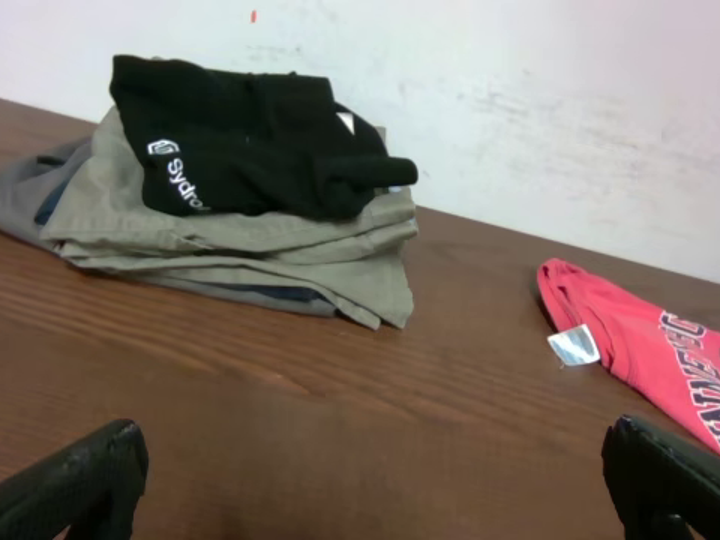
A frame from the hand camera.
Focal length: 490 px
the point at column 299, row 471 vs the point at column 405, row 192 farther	the point at column 405, row 192
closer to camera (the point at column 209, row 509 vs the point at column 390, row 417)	the point at column 209, row 509
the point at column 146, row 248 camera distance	13.9 inches
